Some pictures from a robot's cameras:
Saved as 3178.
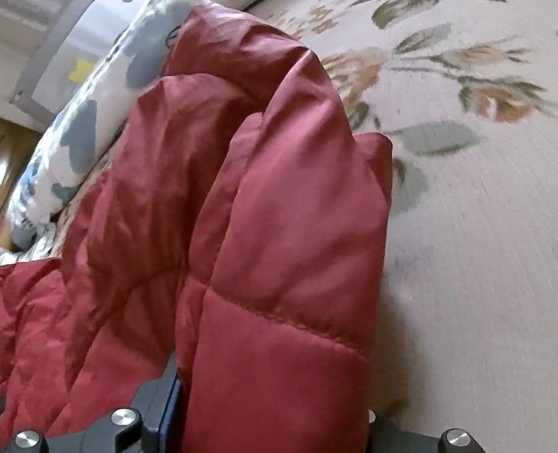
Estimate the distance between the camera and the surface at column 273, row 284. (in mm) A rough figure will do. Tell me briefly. Roughly 81 millimetres.
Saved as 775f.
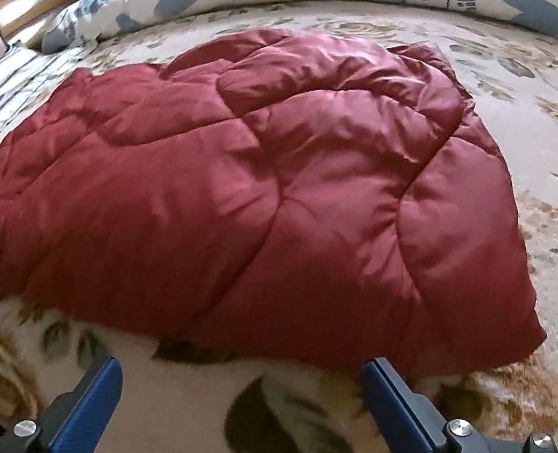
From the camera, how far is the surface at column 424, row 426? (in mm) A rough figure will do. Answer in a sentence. The camera is 68 millimetres from the surface at column 424, row 426.
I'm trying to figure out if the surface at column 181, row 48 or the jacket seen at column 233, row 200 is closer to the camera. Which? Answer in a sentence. The jacket seen at column 233, row 200 is closer to the camera.
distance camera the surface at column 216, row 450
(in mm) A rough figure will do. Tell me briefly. Around 142 millimetres.
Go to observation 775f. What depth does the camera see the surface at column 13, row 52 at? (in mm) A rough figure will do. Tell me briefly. 768 millimetres or so.
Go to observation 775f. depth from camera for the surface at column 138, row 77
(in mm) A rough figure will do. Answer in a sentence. The camera is 272 millimetres from the surface at column 138, row 77.
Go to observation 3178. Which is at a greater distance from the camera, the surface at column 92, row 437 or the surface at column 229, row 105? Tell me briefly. I think the surface at column 229, row 105.
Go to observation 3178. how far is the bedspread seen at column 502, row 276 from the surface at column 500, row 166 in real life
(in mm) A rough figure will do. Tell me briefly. Straight line: 60 millimetres.
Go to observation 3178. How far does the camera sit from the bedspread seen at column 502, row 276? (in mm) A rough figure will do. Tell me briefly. Close to 125 millimetres.
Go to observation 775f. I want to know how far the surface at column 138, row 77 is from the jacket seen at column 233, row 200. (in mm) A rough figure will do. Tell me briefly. Best guess: 215 millimetres.
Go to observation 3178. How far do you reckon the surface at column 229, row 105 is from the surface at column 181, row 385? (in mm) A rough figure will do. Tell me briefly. 109 millimetres
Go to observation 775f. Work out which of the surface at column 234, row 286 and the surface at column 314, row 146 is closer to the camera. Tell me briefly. The surface at column 234, row 286, I think.
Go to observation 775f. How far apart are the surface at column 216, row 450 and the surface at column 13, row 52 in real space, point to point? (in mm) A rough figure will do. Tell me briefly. ~1325 millimetres
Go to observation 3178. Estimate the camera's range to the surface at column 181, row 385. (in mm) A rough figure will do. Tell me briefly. It's 91 millimetres away.
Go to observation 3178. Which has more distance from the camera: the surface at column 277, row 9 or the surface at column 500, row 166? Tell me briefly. The farther one is the surface at column 277, row 9.
